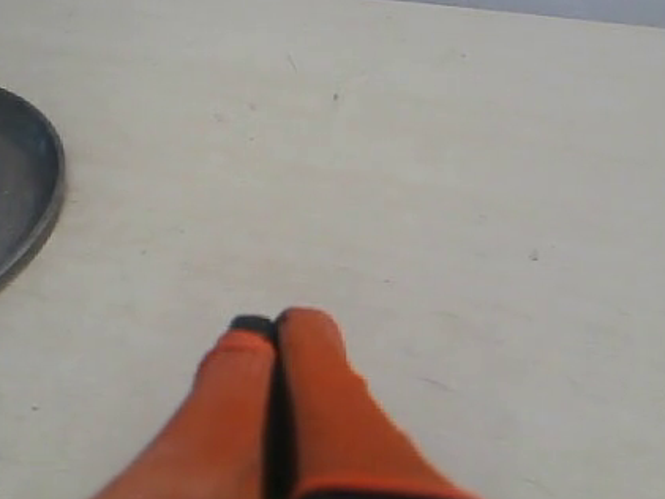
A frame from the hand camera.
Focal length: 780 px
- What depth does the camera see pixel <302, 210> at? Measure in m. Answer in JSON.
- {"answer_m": 0.433}
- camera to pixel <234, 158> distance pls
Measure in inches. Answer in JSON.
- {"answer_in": 18.5}
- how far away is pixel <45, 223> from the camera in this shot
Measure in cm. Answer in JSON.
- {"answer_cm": 39.6}
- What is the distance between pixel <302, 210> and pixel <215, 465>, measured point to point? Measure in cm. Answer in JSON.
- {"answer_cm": 35.8}
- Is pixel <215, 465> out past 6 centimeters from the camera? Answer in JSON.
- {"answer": true}
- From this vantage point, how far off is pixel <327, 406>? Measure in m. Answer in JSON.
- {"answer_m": 0.090}
